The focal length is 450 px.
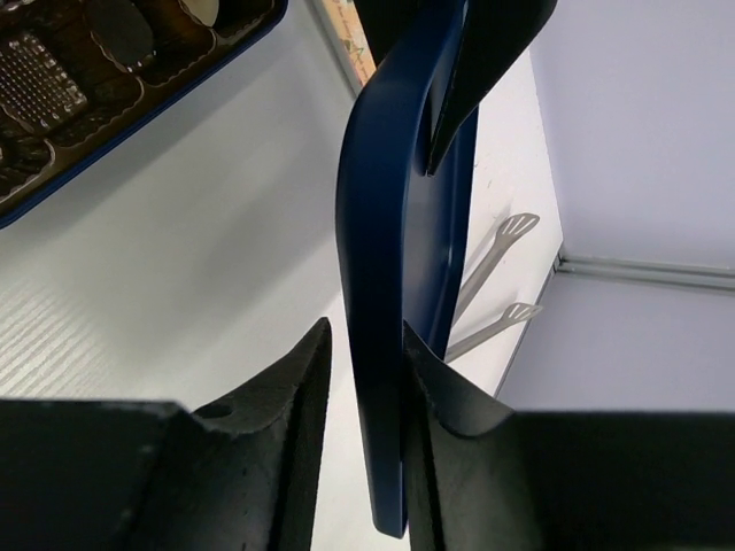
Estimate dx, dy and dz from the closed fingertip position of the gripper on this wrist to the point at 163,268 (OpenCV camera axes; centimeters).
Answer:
(-10.9, -2.2, 9.3)

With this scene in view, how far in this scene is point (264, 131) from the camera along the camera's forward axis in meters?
0.282

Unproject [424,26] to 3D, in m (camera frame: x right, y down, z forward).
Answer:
(0.014, -0.064, 0.114)

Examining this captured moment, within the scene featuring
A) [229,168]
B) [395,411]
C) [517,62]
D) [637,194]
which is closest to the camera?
[395,411]

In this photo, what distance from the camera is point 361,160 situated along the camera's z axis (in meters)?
0.090

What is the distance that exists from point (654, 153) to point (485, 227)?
292mm

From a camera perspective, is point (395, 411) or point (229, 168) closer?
point (395, 411)

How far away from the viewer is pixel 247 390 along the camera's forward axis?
0.281ft

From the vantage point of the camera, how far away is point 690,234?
2.235ft

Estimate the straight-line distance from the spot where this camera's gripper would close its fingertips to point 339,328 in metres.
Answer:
0.210

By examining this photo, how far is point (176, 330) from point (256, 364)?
2.52 inches

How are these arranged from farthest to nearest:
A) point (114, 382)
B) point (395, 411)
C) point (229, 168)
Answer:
point (229, 168) → point (114, 382) → point (395, 411)

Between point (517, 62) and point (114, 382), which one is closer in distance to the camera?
point (114, 382)

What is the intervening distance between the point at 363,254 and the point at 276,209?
0.216m

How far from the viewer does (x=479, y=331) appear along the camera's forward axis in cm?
54.4

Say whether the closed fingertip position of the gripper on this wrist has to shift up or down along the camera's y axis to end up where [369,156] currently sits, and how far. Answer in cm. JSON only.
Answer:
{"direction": "up", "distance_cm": 4.2}

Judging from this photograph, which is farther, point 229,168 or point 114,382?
point 229,168

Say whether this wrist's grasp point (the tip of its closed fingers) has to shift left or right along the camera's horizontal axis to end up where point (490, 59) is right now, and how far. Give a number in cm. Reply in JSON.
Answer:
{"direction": "right", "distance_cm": 3.9}

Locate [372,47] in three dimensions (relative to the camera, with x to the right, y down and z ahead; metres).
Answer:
(0.001, -0.072, 0.141)

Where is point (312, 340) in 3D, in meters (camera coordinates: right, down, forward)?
(-0.015, 0.017, 0.119)

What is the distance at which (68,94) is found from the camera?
7.64 inches

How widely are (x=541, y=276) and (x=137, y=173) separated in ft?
2.037

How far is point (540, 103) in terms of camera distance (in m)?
0.641

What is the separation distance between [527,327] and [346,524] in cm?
48.1

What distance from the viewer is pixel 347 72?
12.92 inches

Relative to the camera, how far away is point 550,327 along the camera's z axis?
2.559 ft

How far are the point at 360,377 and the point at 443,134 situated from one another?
0.309ft
